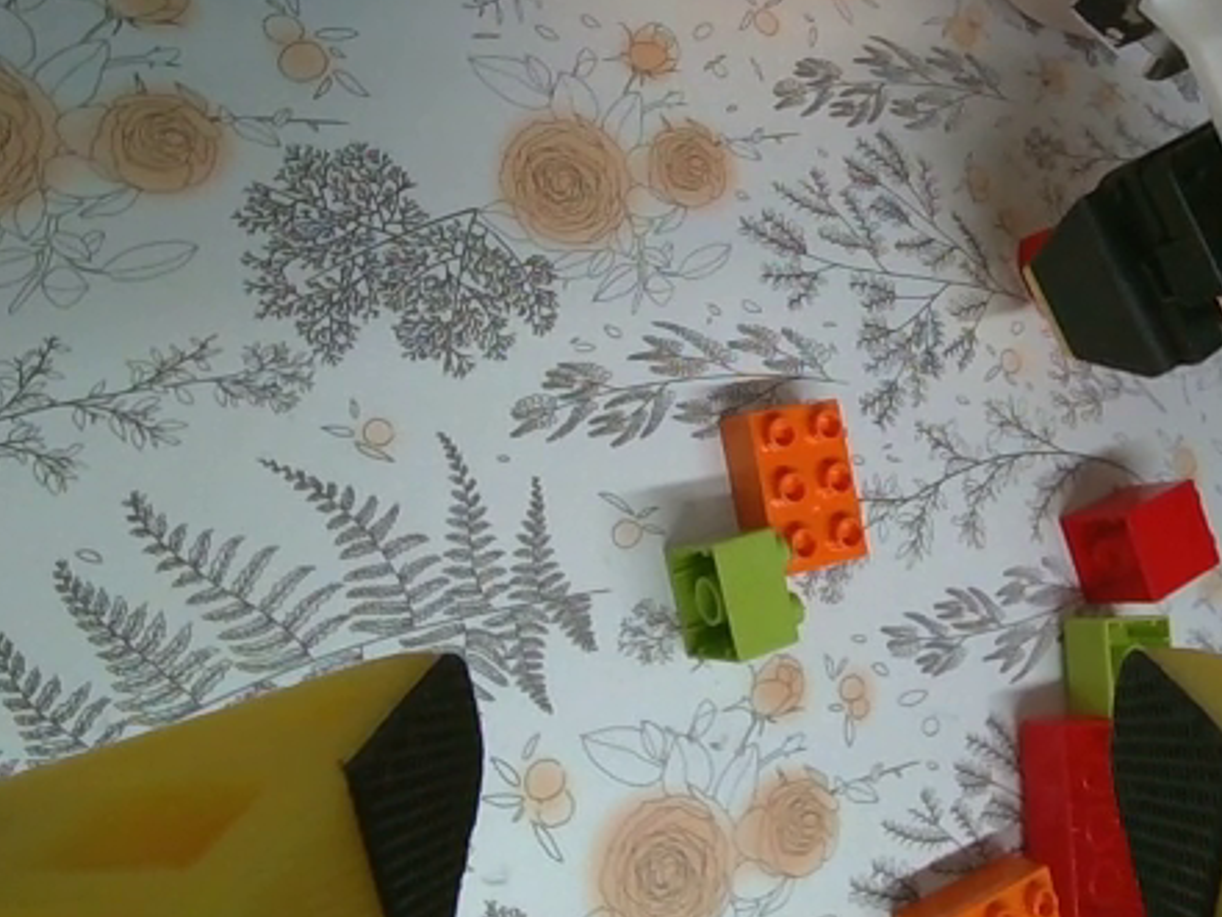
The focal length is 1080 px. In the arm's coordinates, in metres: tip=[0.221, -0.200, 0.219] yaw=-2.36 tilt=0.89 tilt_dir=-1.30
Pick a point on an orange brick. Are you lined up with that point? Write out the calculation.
Orange brick: pixel (799, 480)
Going straight down, the gripper lands at: (353, 660)
Offset right in the image ≈ 0.113 m
Offset up in the image ≈ 0.049 m
Image right, in the arm's axes = (cos(yaw), sin(yaw)) = (cos(-2.36), sin(-2.36)) = (-0.710, -0.704)
Image up, in the arm's axes = (-sin(yaw), cos(yaw)) = (0.704, -0.710)
Move = offset right × image right + offset up × image up = 0.113 × (-0.710, -0.704) + 0.049 × (0.704, -0.710) = (-0.046, -0.114) m
Target = tip + move = (0.221, -0.200) + (-0.046, -0.114) = (0.175, -0.314) m
Distance to move = √((-0.046)² + (-0.114)²) = 0.123 m
Lined up (within 0.02 m)? 0.123 ≥ 0.02, so no
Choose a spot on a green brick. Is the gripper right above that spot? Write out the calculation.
Green brick: pixel (732, 594)
Going straight down, the gripper lands at: (353, 660)
Offset right in the image ≈ 0.088 m
Offset up in the image ≈ 0.016 m
Image right, in the arm's axes = (cos(yaw), sin(yaw)) = (cos(-2.36), sin(-2.36)) = (-0.710, -0.704)
Image up, in the arm's axes = (-sin(yaw), cos(yaw)) = (0.704, -0.710)
Move = offset right × image right + offset up × image up = 0.088 × (-0.710, -0.704) + 0.016 × (0.704, -0.710) = (-0.051, -0.073) m
Target = tip + move = (0.221, -0.200) + (-0.051, -0.073) = (0.170, -0.273) m
Distance to move = √((-0.051)² + (-0.073)²) = 0.089 m
Lined up (within 0.02 m)? 0.089 ≥ 0.02, so no
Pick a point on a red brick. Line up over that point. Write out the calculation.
Red brick: pixel (1140, 538)
Going straight down, the gripper lands at: (353, 660)
Offset right in the image ≈ 0.240 m
Offset up in the image ≈ 0.035 m
Image right, in the arm's axes = (cos(yaw), sin(yaw)) = (cos(-2.36), sin(-2.36)) = (-0.710, -0.704)
Image up, in the arm's axes = (-sin(yaw), cos(yaw)) = (0.704, -0.710)
Move = offset right × image right + offset up × image up = 0.240 × (-0.710, -0.704) + 0.035 × (0.704, -0.710) = (-0.146, -0.194) m
Target = tip + move = (0.221, -0.200) + (-0.146, -0.194) = (0.075, -0.394) m
Distance to move = √((-0.146)² + (-0.194)²) = 0.243 m
Lined up already (within 0.02 m)? 0.243 ≥ 0.02, so no
